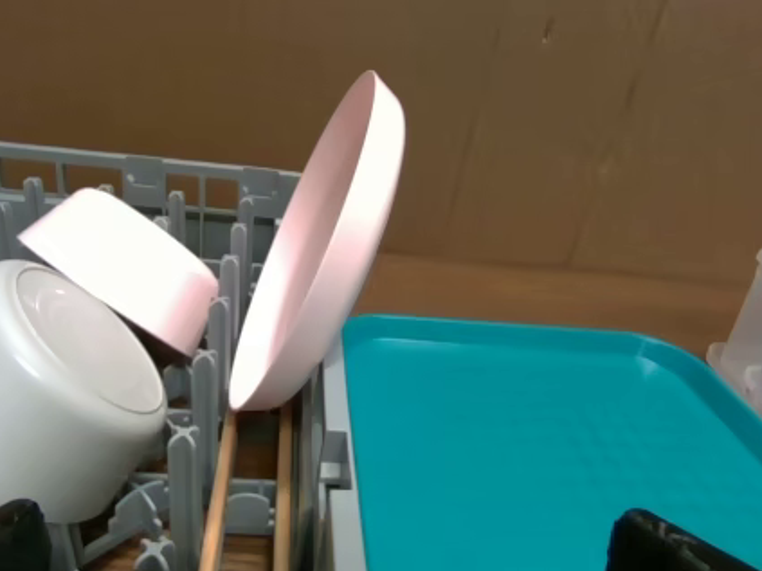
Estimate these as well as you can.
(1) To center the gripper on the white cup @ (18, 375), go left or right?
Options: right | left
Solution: left
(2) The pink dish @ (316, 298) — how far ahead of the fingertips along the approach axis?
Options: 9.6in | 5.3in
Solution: 5.3in
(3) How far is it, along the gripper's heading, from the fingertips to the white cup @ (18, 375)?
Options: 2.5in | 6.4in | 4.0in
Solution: 4.0in
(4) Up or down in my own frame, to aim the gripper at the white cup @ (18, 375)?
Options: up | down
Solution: down
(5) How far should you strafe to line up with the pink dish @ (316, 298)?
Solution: 0.2in to the left
